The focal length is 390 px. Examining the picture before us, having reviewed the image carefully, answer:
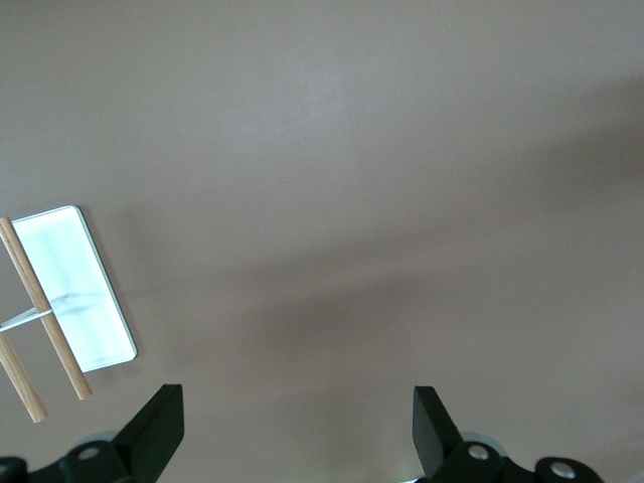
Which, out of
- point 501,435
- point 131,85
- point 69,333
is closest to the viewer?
point 131,85

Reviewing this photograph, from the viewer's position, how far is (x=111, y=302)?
0.56 metres

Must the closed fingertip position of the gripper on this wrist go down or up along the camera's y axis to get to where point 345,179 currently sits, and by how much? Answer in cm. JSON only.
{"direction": "up", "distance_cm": 15.3}

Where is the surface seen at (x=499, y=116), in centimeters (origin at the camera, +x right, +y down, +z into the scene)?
(23.2, -17.3, 51.6)

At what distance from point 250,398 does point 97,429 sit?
251 mm

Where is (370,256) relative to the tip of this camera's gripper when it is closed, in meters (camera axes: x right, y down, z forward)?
(0.075, -0.048, 0.391)

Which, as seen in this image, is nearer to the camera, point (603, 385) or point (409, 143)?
point (409, 143)

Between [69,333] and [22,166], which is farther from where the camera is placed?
[69,333]

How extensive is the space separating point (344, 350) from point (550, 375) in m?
0.32

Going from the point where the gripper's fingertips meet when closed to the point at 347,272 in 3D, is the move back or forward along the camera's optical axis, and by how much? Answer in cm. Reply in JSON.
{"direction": "forward", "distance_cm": 39.6}

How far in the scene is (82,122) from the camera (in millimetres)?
515

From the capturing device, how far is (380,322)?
0.58m

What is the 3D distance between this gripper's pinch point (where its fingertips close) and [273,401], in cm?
47.9

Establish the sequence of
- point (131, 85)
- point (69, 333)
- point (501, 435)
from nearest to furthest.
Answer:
point (131, 85)
point (69, 333)
point (501, 435)

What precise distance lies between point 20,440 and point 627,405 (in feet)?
3.15

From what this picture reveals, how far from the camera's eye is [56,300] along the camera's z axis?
0.56 m

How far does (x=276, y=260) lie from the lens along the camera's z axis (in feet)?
1.82

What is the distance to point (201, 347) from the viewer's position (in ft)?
1.91

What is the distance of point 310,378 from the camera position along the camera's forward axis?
0.59m

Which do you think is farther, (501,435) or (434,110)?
(501,435)

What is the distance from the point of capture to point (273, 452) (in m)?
0.62

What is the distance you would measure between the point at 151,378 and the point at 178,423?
20.19 inches

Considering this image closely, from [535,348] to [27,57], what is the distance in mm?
811

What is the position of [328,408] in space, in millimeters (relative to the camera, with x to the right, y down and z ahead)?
(5, 253, 606)

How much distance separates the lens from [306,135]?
52.0 cm

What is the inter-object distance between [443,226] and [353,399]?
298 mm

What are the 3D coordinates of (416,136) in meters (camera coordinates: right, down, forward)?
(0.122, -0.147, 0.521)
